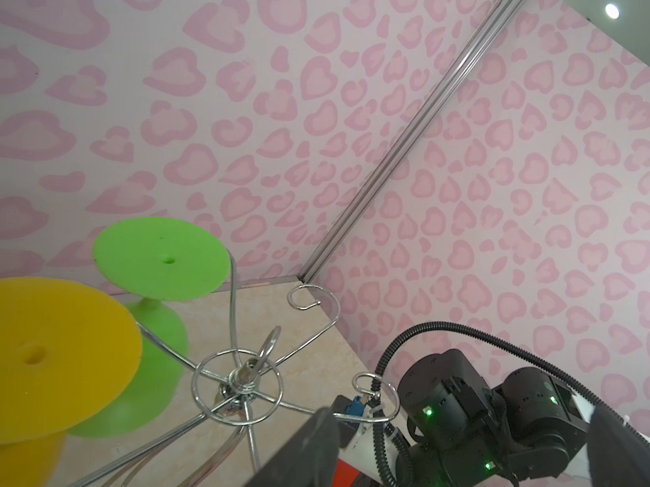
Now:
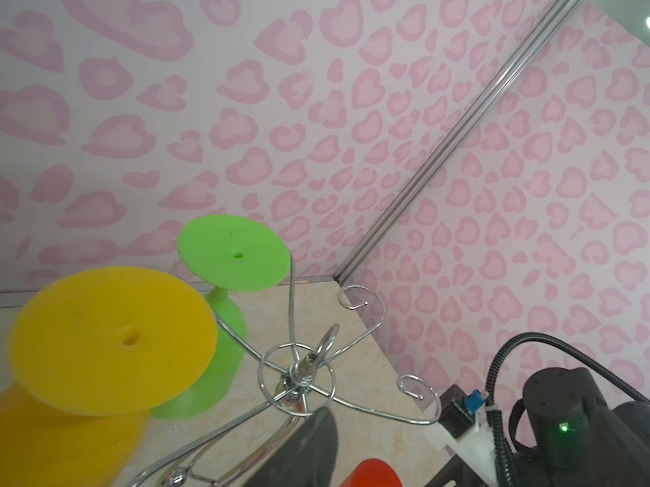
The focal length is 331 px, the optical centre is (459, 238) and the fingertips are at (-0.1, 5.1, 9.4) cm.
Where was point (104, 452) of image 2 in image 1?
[17, 482]
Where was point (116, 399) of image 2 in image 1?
[20, 424]
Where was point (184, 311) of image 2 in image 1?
[100, 324]
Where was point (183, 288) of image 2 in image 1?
[99, 299]
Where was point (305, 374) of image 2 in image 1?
[246, 381]
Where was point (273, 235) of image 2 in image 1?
[215, 237]
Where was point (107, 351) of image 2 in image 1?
[8, 372]
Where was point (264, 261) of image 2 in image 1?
[200, 265]
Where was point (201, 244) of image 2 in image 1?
[123, 251]
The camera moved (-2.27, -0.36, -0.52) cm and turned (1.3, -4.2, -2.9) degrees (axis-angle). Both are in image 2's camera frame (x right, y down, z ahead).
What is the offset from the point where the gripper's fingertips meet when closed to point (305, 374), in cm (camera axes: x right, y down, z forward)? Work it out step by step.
Same point in image 1: (246, 381)
Lens distortion: small
With the camera's turn undone = (246, 381) rotated by (-1.3, 4.2, 2.9) degrees = (270, 373)
Disparity in x = 270 - 305 = -35 px
Pixels from centre = 270 - 459 = -189 px
Depth = (focal length * move right - pixels from centre * move ahead) / disparity = (331 * (-2.27) - (-189) * (-0.52)) / (-35) = (-751.37 - 98.28) / (-35) = -849.65 / (-35) = 24.3 cm
Right of the camera: about -11.3 cm
Down from the camera: about 9.4 cm
Offset = (right, down, depth) - fingertips = (-11.3, 9.4, 24.3) - (-0.1, 5.1, 9.4) = (-11.2, 4.3, 14.9) cm
Is that point where the fingertips would close? no
